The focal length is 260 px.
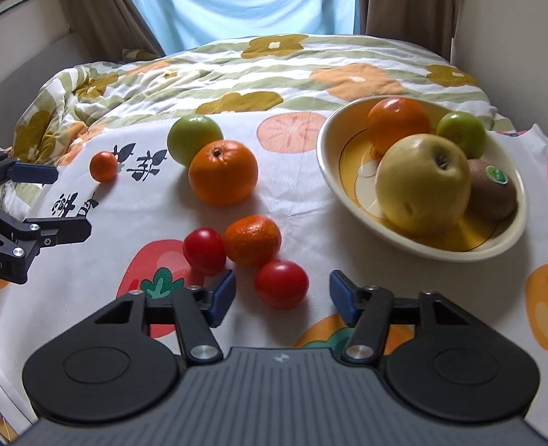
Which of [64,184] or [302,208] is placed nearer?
[302,208]

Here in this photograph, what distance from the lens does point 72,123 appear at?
0.750 metres

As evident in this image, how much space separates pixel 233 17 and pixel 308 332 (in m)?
1.612

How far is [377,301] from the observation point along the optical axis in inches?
3.38

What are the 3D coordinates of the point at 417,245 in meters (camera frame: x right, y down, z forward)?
(0.086, 0.014, 0.142)

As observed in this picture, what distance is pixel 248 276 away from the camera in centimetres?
18.4

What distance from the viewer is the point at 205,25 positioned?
1.202 meters

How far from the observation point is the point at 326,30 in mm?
1196

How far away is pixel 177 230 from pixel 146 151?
14.5 cm

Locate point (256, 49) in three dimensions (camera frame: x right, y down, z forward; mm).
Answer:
(-79, -737, 951)

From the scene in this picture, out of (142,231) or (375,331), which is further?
(142,231)

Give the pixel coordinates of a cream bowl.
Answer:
(466, 252)

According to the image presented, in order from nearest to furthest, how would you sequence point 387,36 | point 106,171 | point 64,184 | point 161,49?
1. point 106,171
2. point 64,184
3. point 387,36
4. point 161,49

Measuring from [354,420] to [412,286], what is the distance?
150mm

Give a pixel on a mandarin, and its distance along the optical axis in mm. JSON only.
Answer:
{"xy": [252, 239], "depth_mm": 168}

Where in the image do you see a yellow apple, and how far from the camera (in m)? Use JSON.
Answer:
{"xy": [423, 182], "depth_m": 0.141}

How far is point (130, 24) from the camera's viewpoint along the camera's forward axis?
107.9 cm

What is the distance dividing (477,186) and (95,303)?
0.327 meters

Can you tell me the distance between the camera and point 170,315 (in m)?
0.086

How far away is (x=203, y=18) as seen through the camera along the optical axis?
1.164 metres
